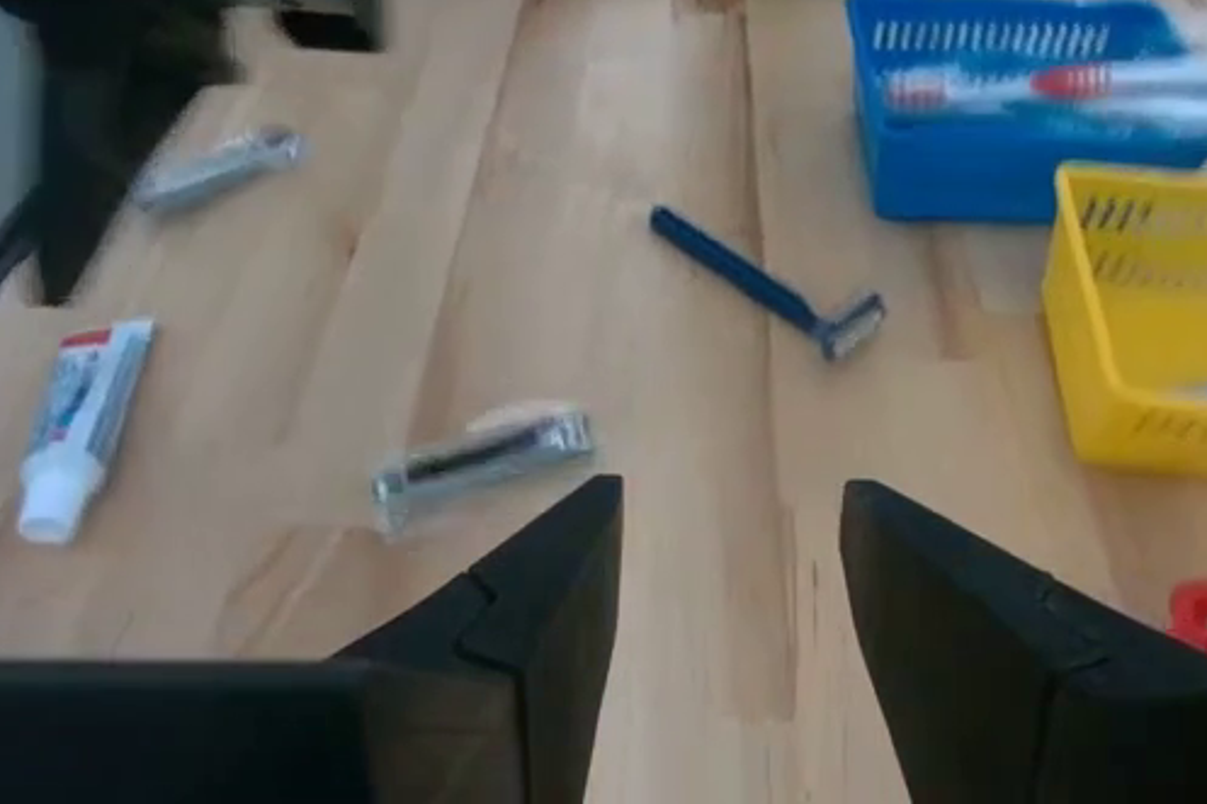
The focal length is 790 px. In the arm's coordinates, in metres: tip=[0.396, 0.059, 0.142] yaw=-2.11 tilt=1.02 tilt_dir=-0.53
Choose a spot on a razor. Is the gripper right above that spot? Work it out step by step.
Razor: at (768, 282)
Going straight down, the gripper lands at: (712, 760)
Gap right in the image: about 0.028 m
Gap up in the image: about 0.181 m
Image right, in the arm's axes = (cos(yaw), sin(yaw)) = (cos(-2.11), sin(-2.11)) = (-0.513, -0.858)
Image up, in the arm's axes = (-sin(yaw), cos(yaw)) = (0.858, -0.513)
Move = gap right * image right + gap up * image up = 0.028 * (-0.513, -0.858) + 0.181 * (0.858, -0.513) = (0.141, -0.117) m
New position = tip + move = (0.396, 0.059) + (0.141, -0.117) = (0.537, -0.058) m
Distance to move = sqrt(0.141^2 + (-0.117)^2) = 0.183 m
Lined up (within 0.02 m)? 0.183 >= 0.02, so no
